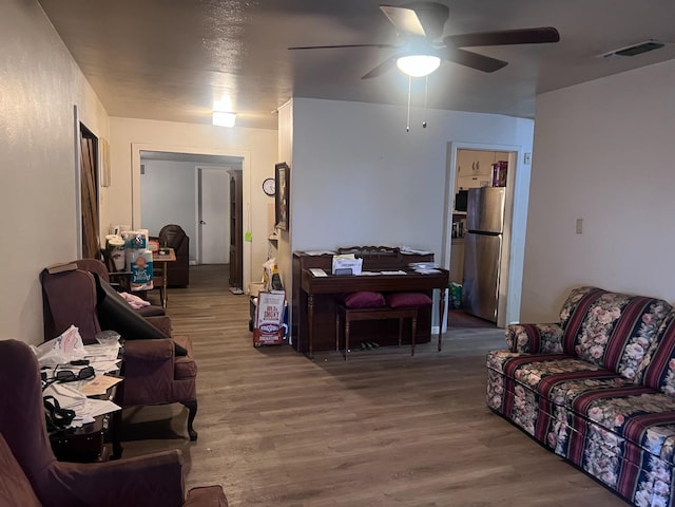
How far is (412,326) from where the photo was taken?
4.30m

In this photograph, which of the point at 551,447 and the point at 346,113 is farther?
the point at 346,113

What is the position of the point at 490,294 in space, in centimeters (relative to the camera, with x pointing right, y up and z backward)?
(182, -48, -556)

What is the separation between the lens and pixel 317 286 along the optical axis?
409 cm

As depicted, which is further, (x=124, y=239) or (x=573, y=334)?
(x=124, y=239)

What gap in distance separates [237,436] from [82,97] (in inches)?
111

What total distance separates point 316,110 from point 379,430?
9.50 ft

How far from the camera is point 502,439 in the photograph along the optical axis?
9.43 feet

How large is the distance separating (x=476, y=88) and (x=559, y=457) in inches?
108

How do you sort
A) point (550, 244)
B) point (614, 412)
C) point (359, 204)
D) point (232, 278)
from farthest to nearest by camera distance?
point (232, 278) → point (359, 204) → point (550, 244) → point (614, 412)

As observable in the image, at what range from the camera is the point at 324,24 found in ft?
8.20

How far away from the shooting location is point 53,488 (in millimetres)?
1395

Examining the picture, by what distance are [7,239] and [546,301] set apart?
3794 millimetres

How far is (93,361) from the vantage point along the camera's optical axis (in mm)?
2182

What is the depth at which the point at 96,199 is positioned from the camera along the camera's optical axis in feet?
14.3

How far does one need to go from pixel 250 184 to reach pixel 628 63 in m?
4.80

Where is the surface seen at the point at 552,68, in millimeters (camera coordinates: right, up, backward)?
(1472, 1269, -3221)

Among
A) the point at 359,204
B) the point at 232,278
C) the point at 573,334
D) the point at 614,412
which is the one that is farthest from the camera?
the point at 232,278

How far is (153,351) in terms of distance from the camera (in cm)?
264

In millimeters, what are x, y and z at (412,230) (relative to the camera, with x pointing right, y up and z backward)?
(787, 237, -4898)

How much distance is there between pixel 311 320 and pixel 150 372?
5.78ft

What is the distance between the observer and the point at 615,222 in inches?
132

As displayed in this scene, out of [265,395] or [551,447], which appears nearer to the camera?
[551,447]
